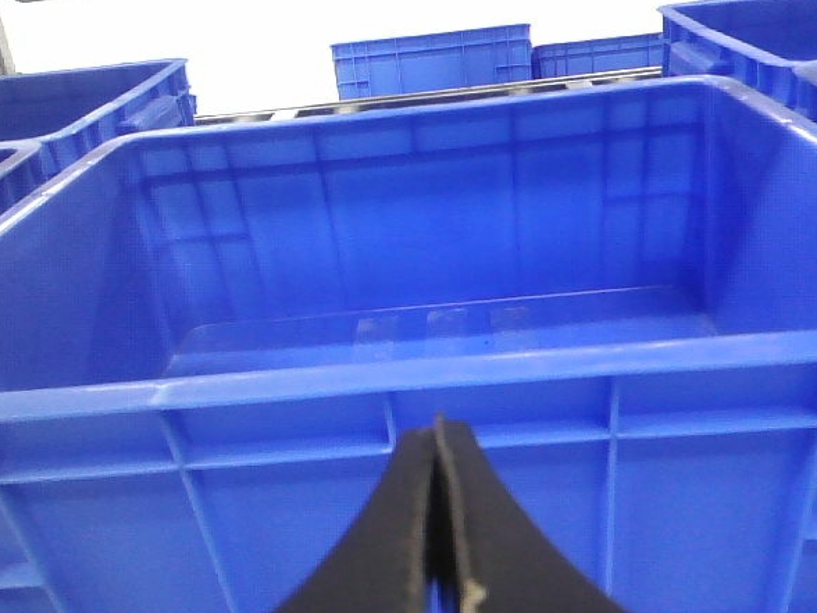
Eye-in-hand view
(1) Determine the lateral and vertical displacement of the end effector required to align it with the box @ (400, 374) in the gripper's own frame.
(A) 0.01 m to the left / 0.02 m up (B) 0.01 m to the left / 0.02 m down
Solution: B
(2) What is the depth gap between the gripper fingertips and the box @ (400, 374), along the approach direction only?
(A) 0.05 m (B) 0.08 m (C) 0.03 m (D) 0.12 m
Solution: B
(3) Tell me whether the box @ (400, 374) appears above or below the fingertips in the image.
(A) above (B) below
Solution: A
